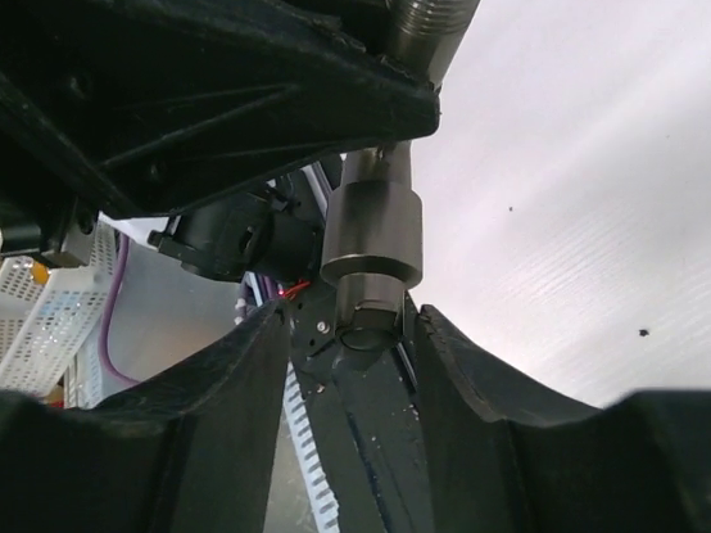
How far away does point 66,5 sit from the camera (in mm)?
78

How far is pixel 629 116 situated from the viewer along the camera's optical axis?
12.48 inches

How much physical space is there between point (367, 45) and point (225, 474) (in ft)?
0.319

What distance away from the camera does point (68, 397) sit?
0.784 metres

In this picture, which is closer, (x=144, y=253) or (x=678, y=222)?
(x=678, y=222)

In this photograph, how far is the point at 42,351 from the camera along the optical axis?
75.1 centimetres

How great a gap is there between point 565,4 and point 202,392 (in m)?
0.403

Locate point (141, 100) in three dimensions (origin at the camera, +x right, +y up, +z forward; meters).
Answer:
(-0.045, 0.035, 0.104)

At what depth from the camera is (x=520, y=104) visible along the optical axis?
0.373 m

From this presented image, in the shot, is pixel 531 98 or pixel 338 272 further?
pixel 531 98

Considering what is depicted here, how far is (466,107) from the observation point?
0.408 metres

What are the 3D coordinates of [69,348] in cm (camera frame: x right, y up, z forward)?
(-44.0, -12.6, 77.5)

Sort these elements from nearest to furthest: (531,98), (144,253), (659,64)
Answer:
(659,64) < (531,98) < (144,253)

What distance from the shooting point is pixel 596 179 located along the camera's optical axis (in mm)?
322

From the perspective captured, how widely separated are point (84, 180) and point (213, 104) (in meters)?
0.032

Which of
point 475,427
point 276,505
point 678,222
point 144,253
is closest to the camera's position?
point 475,427

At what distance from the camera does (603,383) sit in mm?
292

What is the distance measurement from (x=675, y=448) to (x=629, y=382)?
28.8 centimetres

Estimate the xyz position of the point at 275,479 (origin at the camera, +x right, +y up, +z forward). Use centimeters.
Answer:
(-7.1, -18.9, 45.0)

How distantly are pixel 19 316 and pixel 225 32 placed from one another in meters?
0.988

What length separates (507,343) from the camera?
0.338 m

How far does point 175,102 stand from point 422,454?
31.5 cm

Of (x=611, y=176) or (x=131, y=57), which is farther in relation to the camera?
(x=611, y=176)
